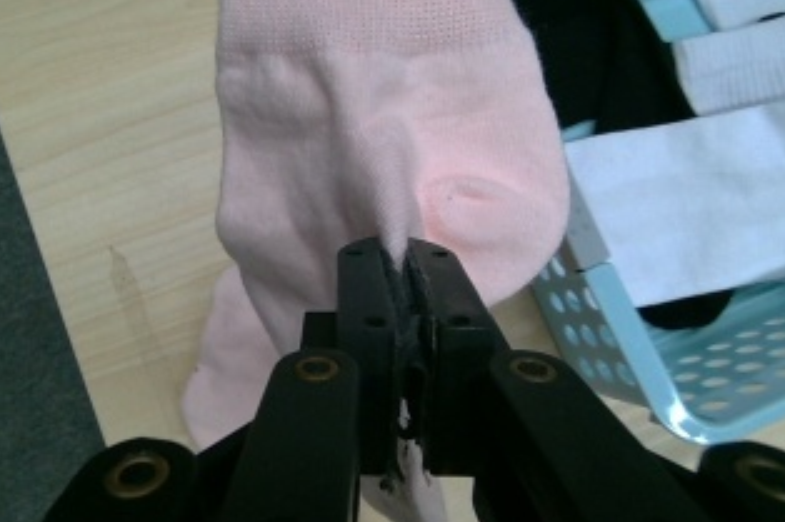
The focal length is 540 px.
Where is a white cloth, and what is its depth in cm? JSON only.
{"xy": [728, 196], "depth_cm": 24.7}
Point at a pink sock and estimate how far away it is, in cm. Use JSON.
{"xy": [391, 128], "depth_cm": 12.9}
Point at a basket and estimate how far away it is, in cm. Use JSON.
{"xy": [721, 375], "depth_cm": 20.5}
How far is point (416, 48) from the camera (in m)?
0.126
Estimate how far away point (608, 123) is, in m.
0.260
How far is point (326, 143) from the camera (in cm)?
12.3
